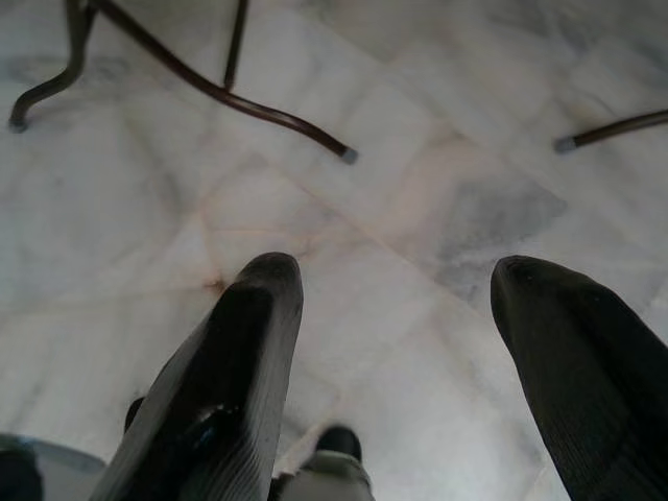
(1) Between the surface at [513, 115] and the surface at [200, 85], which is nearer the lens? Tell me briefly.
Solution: The surface at [200, 85], by the look of it.
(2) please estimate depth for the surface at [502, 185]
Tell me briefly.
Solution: Depth: 0.725 metres.
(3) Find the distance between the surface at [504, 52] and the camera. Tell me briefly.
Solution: It's roughly 0.855 metres from the lens.
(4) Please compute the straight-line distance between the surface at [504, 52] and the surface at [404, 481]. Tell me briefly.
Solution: Best guess: 0.812 metres.
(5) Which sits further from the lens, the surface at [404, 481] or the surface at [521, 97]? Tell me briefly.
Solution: It's the surface at [521, 97].
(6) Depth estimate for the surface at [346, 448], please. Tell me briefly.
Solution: Somewhere near 0.586 metres.
